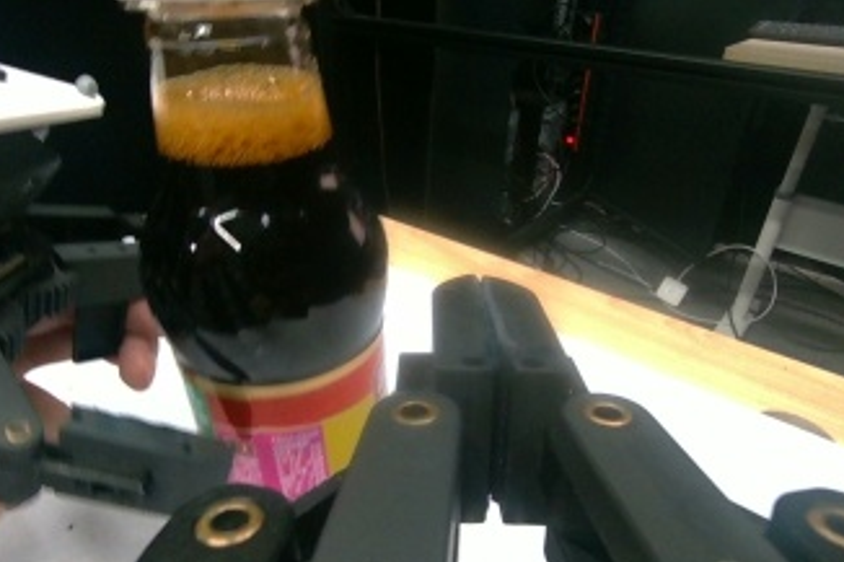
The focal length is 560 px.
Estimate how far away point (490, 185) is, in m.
1.563
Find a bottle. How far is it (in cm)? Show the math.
Pixel: (262, 236)
Opposite edges: (143, 249), (384, 247)
Span in pixels = √((384 − 143)² + (249 − 247)²) = 241 px
Real span ≈ 5.8 cm
Distance from the camera = focal length × real span ÷ span in pixels = 560 × 5.8 ÷ 241 = 13.5 cm
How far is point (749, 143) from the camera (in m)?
1.413
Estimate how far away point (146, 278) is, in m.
0.133
